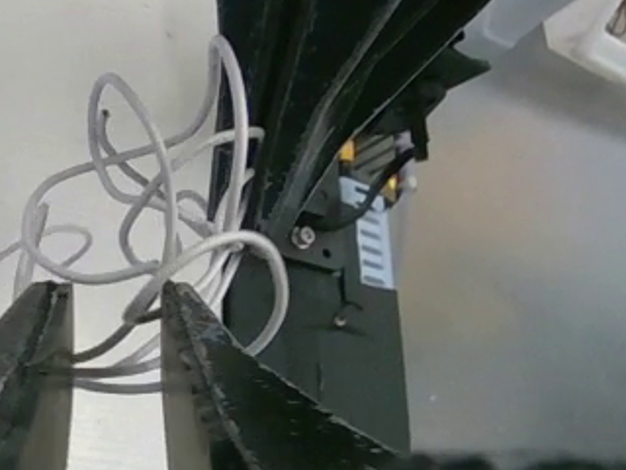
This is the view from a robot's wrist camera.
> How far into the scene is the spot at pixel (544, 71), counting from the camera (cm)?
about 78.9 cm
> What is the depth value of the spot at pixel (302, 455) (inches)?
about 3.1 in
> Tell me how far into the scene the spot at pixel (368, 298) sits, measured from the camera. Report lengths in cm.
about 55.2 cm
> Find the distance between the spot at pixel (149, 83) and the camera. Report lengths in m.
about 0.494 m
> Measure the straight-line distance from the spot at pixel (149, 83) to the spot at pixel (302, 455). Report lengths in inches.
about 17.3 in
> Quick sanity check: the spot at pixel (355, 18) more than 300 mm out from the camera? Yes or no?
no
